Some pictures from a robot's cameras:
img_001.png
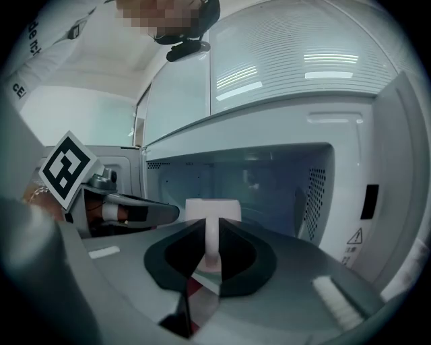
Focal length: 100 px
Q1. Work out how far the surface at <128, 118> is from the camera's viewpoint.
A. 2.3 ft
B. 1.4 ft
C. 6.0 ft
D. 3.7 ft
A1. C

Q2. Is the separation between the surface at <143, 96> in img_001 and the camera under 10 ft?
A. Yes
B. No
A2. A

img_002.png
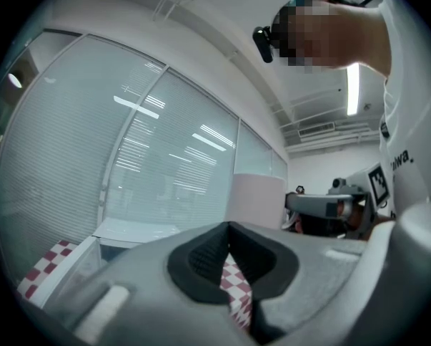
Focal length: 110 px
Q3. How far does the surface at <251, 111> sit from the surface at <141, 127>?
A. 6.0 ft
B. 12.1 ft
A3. A

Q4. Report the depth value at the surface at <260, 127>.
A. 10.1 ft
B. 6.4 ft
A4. B

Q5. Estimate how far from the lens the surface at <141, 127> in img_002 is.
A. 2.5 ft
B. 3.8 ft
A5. A

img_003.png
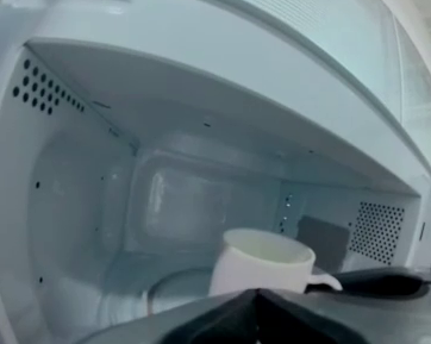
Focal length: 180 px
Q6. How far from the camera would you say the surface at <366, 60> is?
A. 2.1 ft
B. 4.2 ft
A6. A

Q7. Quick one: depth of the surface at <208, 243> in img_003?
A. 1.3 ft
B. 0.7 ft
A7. A

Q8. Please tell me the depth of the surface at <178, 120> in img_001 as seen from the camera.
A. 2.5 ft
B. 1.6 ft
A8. A

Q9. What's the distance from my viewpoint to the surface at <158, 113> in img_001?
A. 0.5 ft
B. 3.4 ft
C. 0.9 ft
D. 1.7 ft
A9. B

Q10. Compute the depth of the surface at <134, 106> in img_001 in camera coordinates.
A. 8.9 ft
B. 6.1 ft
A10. B

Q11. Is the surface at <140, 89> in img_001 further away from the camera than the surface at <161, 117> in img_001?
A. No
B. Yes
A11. B

